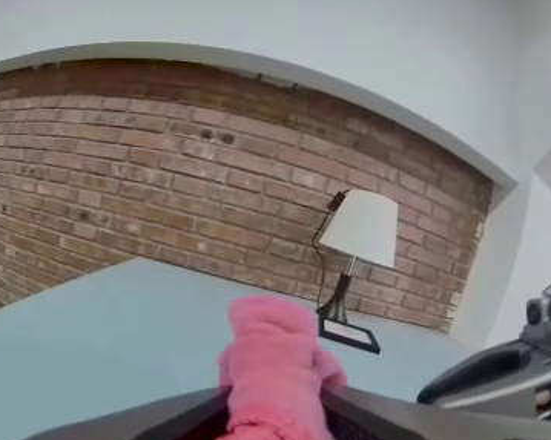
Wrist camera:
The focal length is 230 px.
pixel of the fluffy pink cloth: <278, 439>
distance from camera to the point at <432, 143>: 30.8 inches
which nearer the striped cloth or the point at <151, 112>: not in the image
